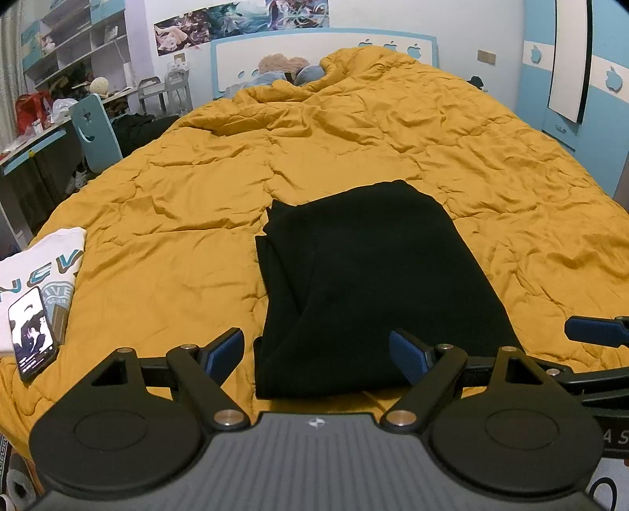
**The spot at pixel x=194, y=140 is how far from the camera? In cm, please. No need to be exact.**
82 cm.

**Given 88 cm, is the spot at pixel x=123, y=78 nearer the camera than that?**
No.

**Say which is nearer to the lens: the spot at pixel x=86, y=202 or the spot at pixel x=394, y=254.**
The spot at pixel x=394, y=254.

**Next, the distance between the spot at pixel x=194, y=140 and the spot at pixel x=423, y=182. In cm, please. No need to be exact.**
70 cm.

**Is the gap between the camera and the spot at pixel x=167, y=240 smaller than 90 cm?**
Yes.

**Answer this for the image: the spot at pixel x=170, y=60 closer to the camera than the spot at pixel x=423, y=182?**
No.

**Can you measure the spot at pixel x=170, y=60 to the spot at pixel x=86, y=202? In cm, please. No need to be exact.**
182 cm.

**Give the 3D distance separating the spot at pixel x=167, y=240 and the spot at pixel x=394, y=254. In cm, please. No need to be exact.**
34 cm.

